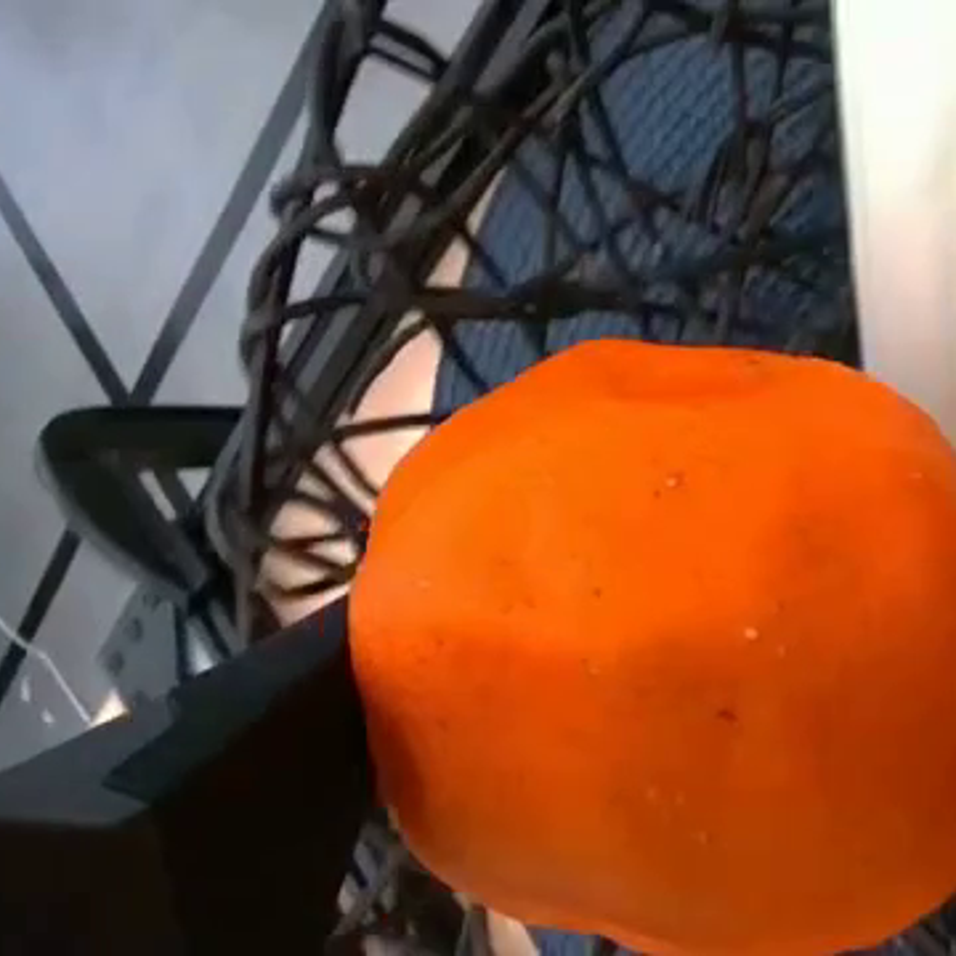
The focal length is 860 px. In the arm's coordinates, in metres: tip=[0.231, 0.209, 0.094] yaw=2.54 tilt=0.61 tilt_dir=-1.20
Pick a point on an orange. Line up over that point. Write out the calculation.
Orange: pixel (697, 638)
Going straight down, the gripper lands at: (686, 636)
Offset right in the picture ~ 0.016 m
Offset up in the picture ~ 0.007 m
Picture right, in the arm's axes = (cos(yaw), sin(yaw)) = (cos(2.54), sin(2.54)) = (-0.824, 0.566)
Picture up, in the arm's axes = (-sin(yaw), cos(yaw)) = (-0.566, -0.824)
Move = offset right * picture right + offset up * picture up = 0.016 * (-0.824, 0.566) + 0.007 * (-0.566, -0.824) = (-0.017, 0.003) m
New position = tip + move = (0.231, 0.209) + (-0.017, 0.003) = (0.214, 0.212) m
Distance to move = sqrt((-0.017)**2 + 0.003**2) = 0.017 m
Lined up before moving (within 0.02 m)? 0.017 < 0.02, so yes
